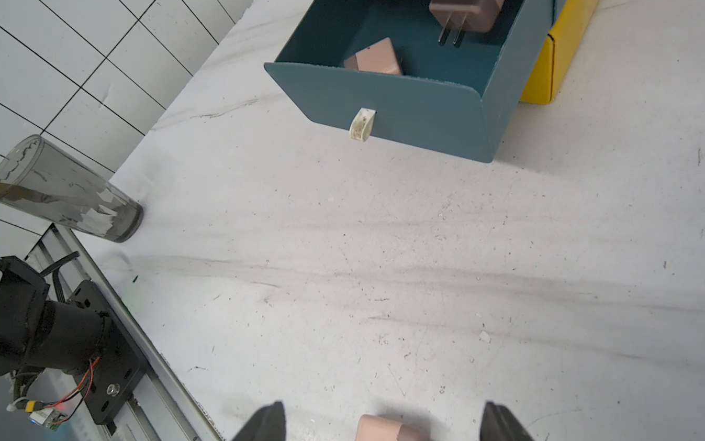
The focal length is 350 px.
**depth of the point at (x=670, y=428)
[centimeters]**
18.8

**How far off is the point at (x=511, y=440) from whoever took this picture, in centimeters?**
7.7

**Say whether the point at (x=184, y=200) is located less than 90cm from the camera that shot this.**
yes

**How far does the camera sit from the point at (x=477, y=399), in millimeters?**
241

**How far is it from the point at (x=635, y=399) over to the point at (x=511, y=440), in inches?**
7.6

